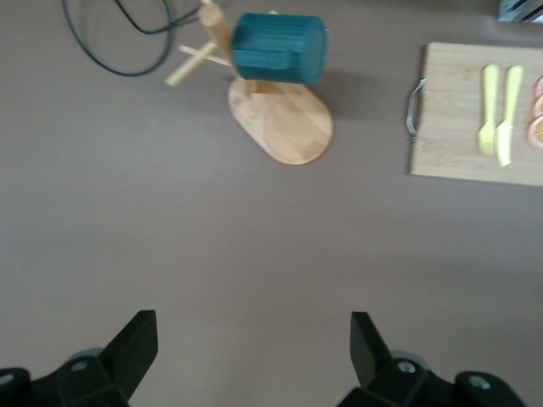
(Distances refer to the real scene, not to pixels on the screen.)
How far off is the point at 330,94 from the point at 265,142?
154mm

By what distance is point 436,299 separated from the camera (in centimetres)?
64.3

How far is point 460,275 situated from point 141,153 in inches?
26.63

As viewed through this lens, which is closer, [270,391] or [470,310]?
[470,310]

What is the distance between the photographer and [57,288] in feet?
2.312

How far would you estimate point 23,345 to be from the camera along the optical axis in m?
0.724

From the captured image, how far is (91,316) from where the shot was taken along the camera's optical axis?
2.311 feet

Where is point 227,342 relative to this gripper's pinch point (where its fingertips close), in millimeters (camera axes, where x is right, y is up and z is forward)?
(-86, -220, 521)

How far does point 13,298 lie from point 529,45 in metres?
1.147

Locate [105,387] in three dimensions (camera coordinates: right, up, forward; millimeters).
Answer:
(-47, -50, 91)

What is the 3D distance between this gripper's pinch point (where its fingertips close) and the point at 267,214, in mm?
493

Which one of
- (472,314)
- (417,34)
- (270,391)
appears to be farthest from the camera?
(270,391)

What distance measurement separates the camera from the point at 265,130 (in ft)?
2.072

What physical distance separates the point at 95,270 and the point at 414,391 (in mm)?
737

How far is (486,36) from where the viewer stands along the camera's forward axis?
59.0 centimetres

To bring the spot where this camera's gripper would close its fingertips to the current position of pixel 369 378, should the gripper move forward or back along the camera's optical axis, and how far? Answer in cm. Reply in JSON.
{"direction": "back", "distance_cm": 4.4}

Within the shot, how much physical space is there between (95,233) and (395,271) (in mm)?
620

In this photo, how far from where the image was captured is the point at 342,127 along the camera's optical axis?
0.628 m

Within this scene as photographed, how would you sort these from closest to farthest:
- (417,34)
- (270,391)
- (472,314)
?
(417,34), (472,314), (270,391)

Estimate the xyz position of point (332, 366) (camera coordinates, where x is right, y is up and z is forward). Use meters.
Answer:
(0.119, -0.328, 0.672)

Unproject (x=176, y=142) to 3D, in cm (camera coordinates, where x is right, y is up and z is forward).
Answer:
(-19.4, 13.0, 65.6)

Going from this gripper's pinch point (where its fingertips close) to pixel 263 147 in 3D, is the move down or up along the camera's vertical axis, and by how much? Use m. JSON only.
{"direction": "up", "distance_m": 0.178}

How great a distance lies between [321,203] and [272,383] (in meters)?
0.391

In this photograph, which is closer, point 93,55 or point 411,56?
point 411,56

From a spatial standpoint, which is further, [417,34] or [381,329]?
[381,329]

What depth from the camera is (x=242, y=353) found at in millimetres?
685

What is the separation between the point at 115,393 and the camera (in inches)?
3.36
